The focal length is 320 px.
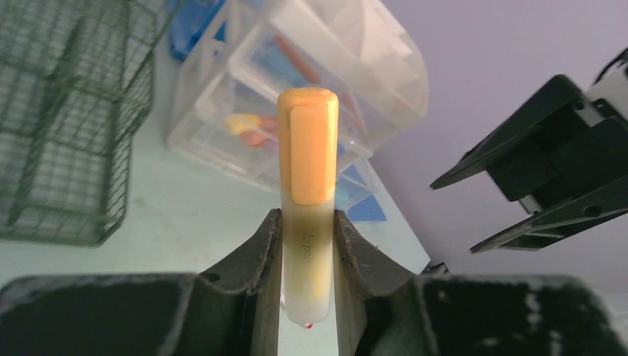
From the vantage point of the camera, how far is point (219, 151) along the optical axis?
382 millimetres

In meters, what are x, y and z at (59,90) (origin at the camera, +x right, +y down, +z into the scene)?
(-0.196, -0.068, 0.242)

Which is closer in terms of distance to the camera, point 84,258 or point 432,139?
point 84,258

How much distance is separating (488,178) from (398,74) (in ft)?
1.58

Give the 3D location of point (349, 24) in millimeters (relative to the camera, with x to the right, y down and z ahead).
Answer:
(39, -179, 367)

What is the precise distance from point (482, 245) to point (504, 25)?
65.8 centimetres

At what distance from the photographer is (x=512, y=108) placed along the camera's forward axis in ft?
2.28

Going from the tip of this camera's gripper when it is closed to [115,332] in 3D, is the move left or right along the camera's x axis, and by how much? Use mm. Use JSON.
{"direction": "left", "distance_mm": 18}

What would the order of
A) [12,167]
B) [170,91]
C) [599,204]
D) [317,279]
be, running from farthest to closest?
[170,91] → [12,167] → [599,204] → [317,279]

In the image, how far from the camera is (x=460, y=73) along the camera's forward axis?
0.74 metres

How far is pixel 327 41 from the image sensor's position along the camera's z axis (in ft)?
0.99

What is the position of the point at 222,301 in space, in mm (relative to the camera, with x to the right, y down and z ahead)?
(-13, 18, 46)

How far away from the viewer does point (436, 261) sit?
810 millimetres

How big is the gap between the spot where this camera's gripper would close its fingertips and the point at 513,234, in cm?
16.6

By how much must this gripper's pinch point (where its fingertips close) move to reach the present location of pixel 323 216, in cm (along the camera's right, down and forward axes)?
(0.5, -0.2, -1.2)

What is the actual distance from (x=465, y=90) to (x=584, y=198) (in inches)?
23.28

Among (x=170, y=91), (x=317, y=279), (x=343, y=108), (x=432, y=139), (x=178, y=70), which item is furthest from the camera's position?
(x=432, y=139)

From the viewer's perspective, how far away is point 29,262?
0.752 feet

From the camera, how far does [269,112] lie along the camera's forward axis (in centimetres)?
38.6

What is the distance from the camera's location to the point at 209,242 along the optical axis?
0.35 metres

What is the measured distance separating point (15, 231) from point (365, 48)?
1.126ft

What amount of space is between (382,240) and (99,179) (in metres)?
0.50

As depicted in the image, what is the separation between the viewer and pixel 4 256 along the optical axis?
8.72 inches

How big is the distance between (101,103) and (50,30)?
101 millimetres

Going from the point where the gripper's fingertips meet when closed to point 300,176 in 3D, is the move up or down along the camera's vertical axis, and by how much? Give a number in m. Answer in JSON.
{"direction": "up", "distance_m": 0.019}

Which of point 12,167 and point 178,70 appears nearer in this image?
point 12,167

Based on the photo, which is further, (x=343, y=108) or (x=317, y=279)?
(x=343, y=108)
